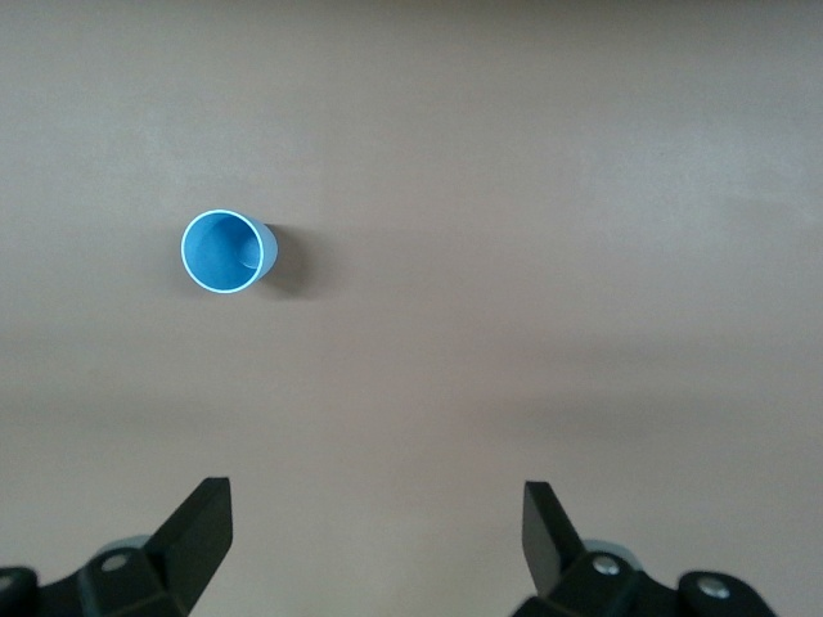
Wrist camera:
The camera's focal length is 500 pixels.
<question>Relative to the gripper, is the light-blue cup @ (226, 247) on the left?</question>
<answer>Yes.</answer>
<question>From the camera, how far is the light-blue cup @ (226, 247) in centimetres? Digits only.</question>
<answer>54</answer>
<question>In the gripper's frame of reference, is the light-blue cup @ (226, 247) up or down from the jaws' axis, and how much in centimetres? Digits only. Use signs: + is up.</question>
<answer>8</answer>
